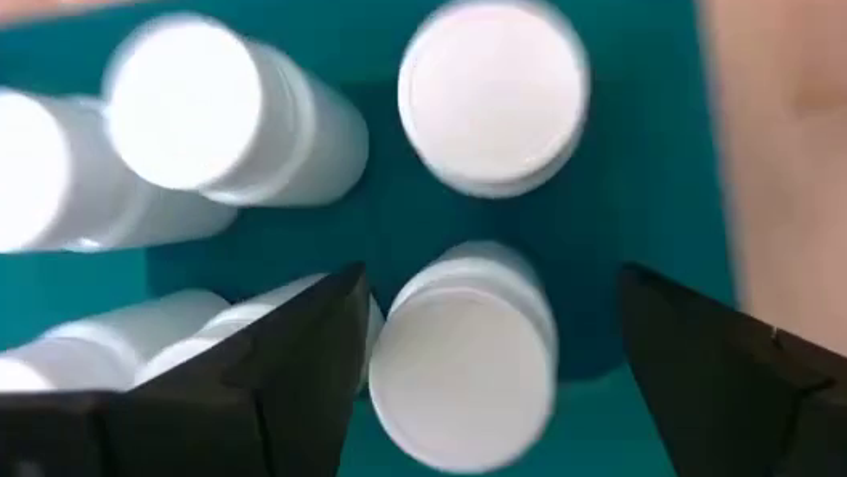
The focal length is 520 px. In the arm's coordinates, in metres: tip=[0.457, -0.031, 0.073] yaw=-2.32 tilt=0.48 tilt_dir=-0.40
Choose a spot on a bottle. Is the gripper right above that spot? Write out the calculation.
Bottle: at (467, 358)
Spot straight below the gripper: (495, 285)
Error right in the picture ~ -0.005 m
Error up in the picture ~ -0.014 m
Picture right, in the arm's axes = (cos(yaw), sin(yaw)) = (cos(-2.32), sin(-2.32)) = (-0.681, -0.732)
Picture up, in the arm's axes = (-sin(yaw), cos(yaw)) = (0.732, -0.681)
Move = error right * picture right + error up * picture up = -0.005 * (-0.681, -0.732) + (-0.014) * (0.732, -0.681) = (-0.007, 0.013) m
Target = tip + move = (0.457, -0.031) + (-0.007, 0.013) = (0.450, -0.018) m
Length of the move = sqrt((-0.007)**2 + 0.013**2) = 0.015 m
Lined up (within 0.02 m)? 0.015 < 0.02, so yes
